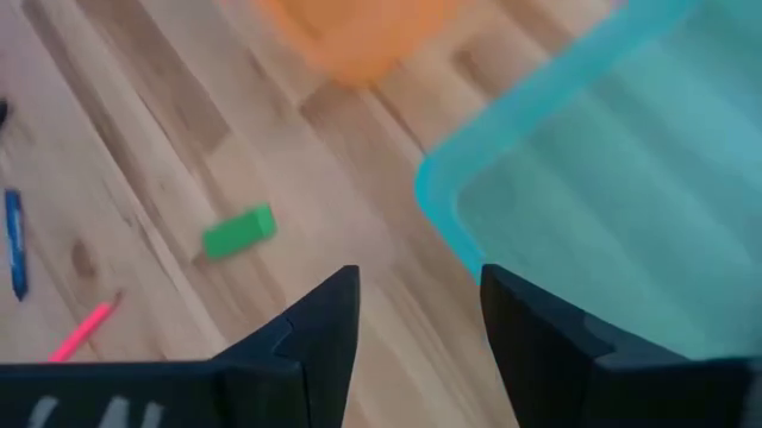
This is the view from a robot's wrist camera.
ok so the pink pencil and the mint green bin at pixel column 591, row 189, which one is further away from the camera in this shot For the pink pencil versus the mint green bin at pixel column 591, row 189, the deeper object is the pink pencil.
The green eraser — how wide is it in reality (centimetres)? The real-world width of the green eraser is close to 2.1 cm.
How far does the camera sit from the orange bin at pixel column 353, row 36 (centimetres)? The orange bin at pixel column 353, row 36 is at a depth of 25.0 cm.
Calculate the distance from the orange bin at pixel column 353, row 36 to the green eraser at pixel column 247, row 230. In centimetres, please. The estimated distance from the green eraser at pixel column 247, row 230 to the orange bin at pixel column 353, row 36 is 14.3 cm.
